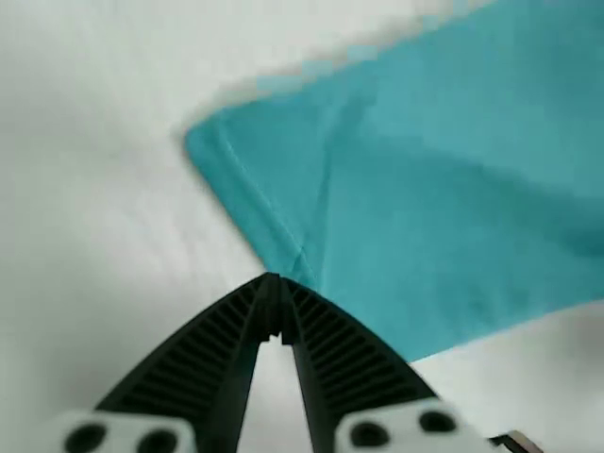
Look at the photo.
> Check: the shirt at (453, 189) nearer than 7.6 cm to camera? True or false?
false
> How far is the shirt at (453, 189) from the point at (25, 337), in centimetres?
Somewhere around 22 cm.
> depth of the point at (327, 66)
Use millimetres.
About 161 mm from the camera.
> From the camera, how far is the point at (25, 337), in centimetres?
Close to 21 cm.
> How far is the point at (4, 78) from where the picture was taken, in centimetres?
About 16 cm from the camera.
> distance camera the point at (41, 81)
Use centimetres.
16 cm from the camera.
